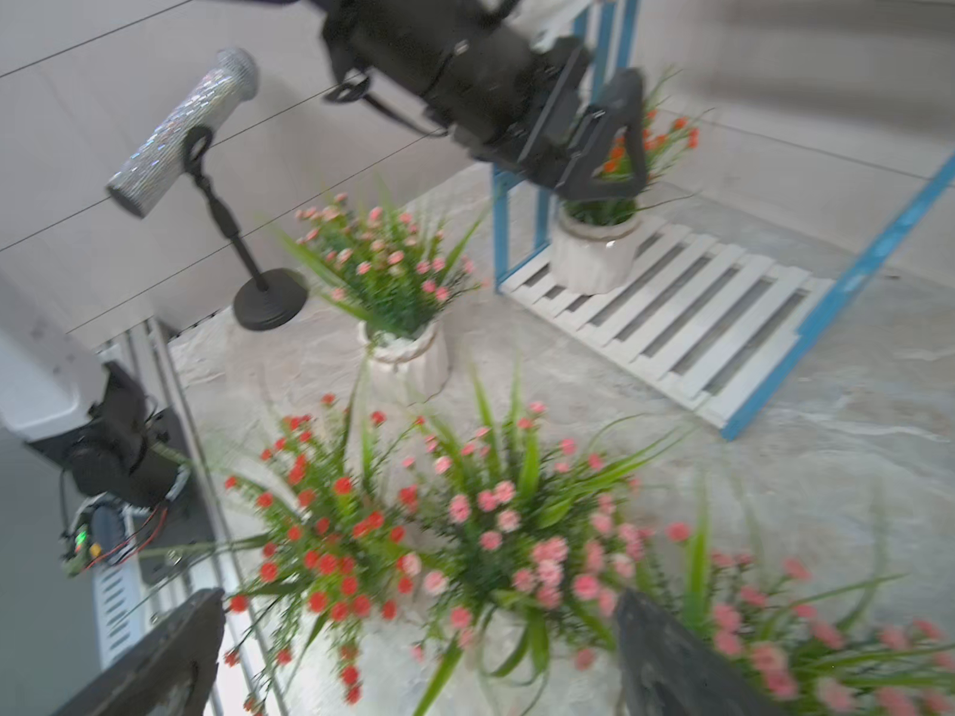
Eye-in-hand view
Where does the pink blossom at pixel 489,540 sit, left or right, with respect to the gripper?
Right

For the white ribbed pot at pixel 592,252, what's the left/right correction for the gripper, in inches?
Right 7.3 inches

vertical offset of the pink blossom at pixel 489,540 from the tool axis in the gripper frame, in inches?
Down 3.2 inches

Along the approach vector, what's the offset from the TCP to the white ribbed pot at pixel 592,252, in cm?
About 38.8 centimetres

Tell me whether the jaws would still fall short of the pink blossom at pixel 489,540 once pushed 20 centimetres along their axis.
No

